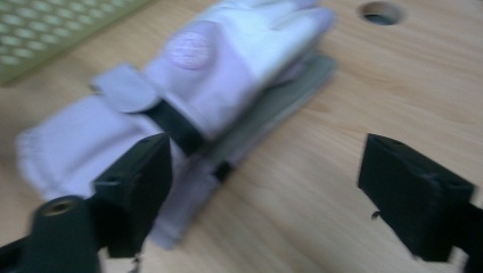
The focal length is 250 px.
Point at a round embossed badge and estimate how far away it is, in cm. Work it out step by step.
Location: (188, 48)
Edge pixels: (166, 50), (211, 50)
Apparent span = 211 - 166 = 45 px
Physical span ≈ 2.9 cm
Distance = focal length × physical span / apparent span = 250 × 2.9 / 45 = 16.1 cm
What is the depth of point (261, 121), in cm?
19.7
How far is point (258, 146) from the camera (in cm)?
20.8
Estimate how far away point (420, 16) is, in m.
0.284
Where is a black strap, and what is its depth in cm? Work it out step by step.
Location: (177, 126)
Edge pixels: (155, 107), (198, 148)
Apparent span = √((198 - 155)² + (148 - 107)²) = 59 px
Physical span ≈ 3.3 cm
Distance = focal length × physical span / apparent span = 250 × 3.3 / 59 = 14.0 cm
